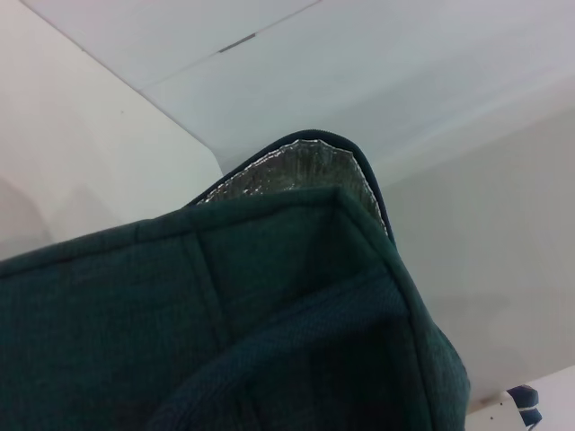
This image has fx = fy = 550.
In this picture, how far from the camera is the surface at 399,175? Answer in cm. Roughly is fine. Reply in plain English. From the lens, the surface at 399,175 is about 151 cm away.
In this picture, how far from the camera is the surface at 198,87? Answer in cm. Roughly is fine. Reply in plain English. From the lens, the surface at 198,87 is about 65 cm away.
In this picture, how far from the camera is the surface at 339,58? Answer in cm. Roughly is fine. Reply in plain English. From the lens, the surface at 339,58 is about 71 cm away.
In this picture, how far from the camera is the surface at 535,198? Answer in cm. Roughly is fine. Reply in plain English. From the lens, the surface at 535,198 is about 151 cm away.
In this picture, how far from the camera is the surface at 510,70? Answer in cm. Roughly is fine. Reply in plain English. From the lens, the surface at 510,70 is about 101 cm away.
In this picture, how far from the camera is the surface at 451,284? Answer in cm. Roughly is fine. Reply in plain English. From the lens, the surface at 451,284 is about 154 cm away.
